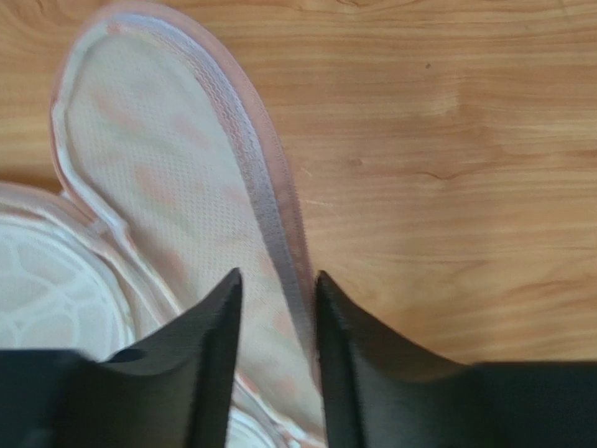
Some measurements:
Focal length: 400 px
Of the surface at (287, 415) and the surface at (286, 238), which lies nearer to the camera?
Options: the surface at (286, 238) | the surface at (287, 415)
the surface at (286, 238)
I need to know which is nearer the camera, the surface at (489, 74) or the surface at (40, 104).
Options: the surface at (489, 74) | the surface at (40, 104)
the surface at (40, 104)
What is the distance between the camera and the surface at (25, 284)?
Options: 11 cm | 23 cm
23 cm
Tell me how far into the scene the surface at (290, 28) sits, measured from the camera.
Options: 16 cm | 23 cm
23 cm
